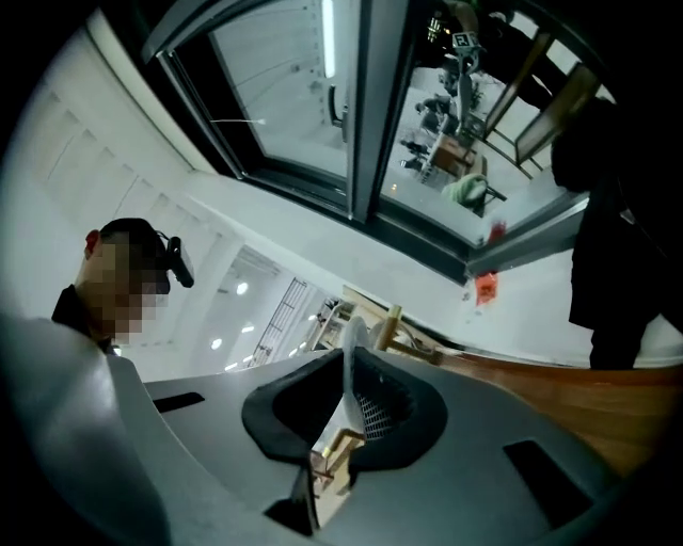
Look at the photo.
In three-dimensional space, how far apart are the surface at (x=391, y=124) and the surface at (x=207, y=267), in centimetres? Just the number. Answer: 266.3
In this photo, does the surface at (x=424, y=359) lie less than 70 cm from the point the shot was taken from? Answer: Yes
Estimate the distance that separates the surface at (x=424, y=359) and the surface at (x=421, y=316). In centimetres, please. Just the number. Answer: 41.1
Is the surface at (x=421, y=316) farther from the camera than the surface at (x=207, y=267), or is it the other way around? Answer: surface at (x=207, y=267)
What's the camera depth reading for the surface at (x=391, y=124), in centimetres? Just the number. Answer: 31.1
